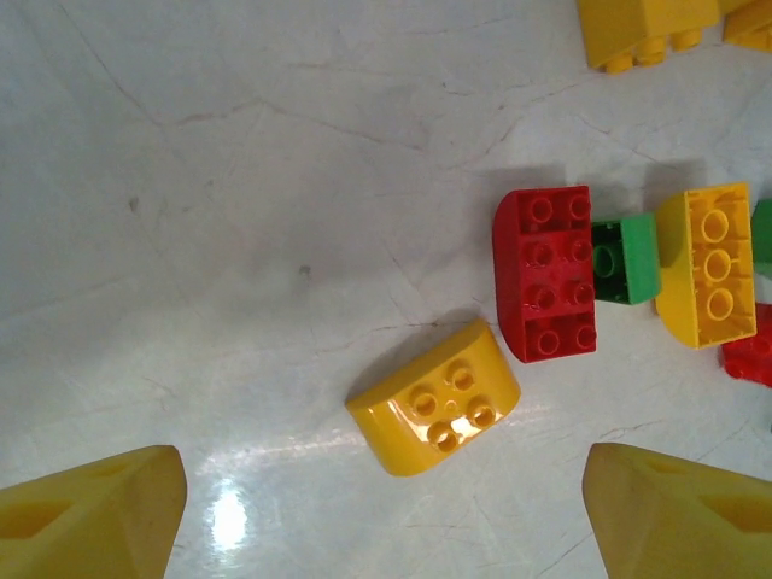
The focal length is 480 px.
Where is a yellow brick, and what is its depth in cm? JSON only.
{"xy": [434, 416], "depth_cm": 16.7}
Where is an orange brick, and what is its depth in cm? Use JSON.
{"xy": [709, 263], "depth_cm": 19.4}
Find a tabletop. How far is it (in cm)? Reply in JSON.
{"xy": [181, 181], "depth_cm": 15.8}
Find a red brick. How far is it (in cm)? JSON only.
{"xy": [547, 290], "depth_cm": 17.1}
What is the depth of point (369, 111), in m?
0.17
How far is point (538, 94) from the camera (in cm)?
18.8
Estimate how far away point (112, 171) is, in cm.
15.3
